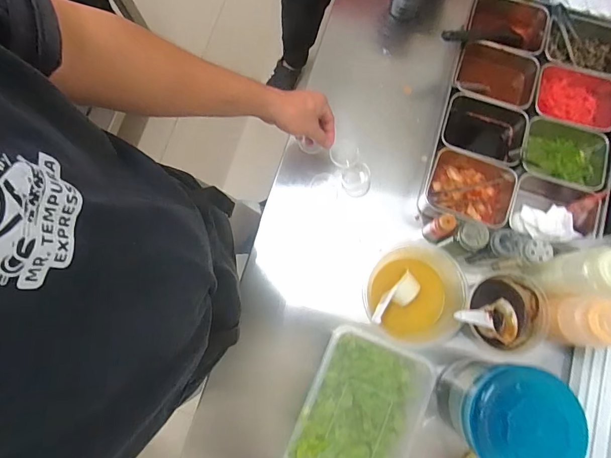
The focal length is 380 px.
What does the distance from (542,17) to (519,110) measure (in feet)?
0.602

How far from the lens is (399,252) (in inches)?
23.27

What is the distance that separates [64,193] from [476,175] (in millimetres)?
603

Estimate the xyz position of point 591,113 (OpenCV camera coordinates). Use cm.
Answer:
(49.7, -20.1, 66.7)

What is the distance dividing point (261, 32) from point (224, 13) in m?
0.176

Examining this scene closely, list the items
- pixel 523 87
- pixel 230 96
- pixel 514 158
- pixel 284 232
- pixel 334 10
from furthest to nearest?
1. pixel 284 232
2. pixel 334 10
3. pixel 523 87
4. pixel 514 158
5. pixel 230 96

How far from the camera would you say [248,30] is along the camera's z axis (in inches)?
68.33

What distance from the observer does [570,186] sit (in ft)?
1.973

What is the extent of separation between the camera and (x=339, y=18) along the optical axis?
110.6 cm

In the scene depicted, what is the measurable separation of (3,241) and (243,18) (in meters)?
1.799

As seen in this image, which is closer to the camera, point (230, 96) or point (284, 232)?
point (230, 96)

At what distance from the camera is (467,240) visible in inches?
21.60

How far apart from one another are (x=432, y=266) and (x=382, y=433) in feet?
0.824

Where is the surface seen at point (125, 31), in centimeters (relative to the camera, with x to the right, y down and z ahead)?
(-17.6, -19.4, 37.6)

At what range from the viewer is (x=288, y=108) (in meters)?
0.532

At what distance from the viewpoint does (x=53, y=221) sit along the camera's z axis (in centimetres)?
20.7

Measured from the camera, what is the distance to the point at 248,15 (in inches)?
66.46

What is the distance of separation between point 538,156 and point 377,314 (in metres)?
0.403

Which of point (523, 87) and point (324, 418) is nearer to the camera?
point (324, 418)

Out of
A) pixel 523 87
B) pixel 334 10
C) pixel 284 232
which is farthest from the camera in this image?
pixel 284 232

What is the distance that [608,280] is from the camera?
477mm

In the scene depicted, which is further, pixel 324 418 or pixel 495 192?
pixel 495 192

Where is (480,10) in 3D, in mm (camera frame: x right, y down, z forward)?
(306, -382, 672)
